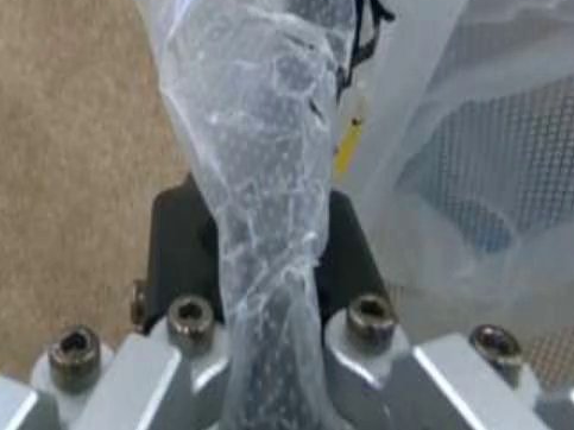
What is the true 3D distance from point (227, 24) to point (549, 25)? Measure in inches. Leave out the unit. 4.4
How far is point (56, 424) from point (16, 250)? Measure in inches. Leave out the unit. 15.0
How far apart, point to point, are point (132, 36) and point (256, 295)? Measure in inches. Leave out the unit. 20.9
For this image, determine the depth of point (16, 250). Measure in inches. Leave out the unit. 16.7
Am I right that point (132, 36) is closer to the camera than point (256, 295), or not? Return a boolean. False
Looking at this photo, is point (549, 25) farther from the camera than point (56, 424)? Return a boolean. True
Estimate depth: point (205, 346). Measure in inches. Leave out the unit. 3.9
